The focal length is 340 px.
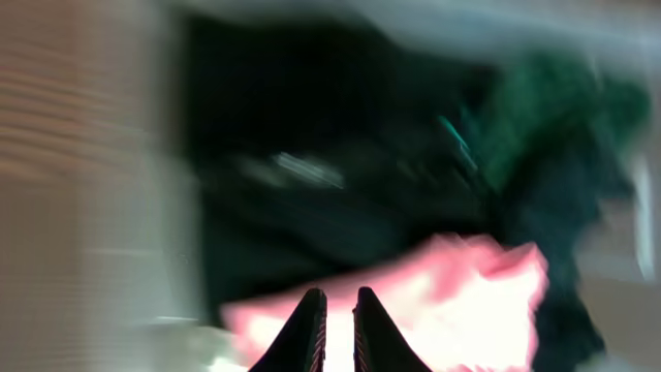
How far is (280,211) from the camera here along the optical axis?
28.0 centimetres

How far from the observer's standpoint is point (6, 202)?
240 mm

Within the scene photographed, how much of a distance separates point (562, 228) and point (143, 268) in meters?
0.384

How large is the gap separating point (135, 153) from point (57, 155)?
0.174ft

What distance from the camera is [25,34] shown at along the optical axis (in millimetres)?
247

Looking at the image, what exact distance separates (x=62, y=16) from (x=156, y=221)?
172 millimetres

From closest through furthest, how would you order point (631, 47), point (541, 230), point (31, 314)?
point (31, 314)
point (541, 230)
point (631, 47)

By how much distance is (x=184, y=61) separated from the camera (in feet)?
0.901

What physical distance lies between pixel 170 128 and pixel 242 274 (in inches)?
5.17

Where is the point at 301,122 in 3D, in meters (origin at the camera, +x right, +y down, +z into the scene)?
(-0.028, -0.056, 0.291)

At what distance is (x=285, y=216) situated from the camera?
28.0cm

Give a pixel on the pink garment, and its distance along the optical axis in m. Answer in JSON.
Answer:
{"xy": [466, 300], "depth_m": 0.287}

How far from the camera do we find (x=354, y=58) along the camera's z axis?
1.006ft

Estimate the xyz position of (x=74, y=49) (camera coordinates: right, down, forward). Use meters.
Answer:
(-0.198, -0.106, 0.255)

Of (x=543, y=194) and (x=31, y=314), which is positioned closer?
(x=31, y=314)

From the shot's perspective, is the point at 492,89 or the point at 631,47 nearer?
the point at 492,89

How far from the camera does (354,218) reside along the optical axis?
289mm

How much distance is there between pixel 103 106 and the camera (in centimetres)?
25.9
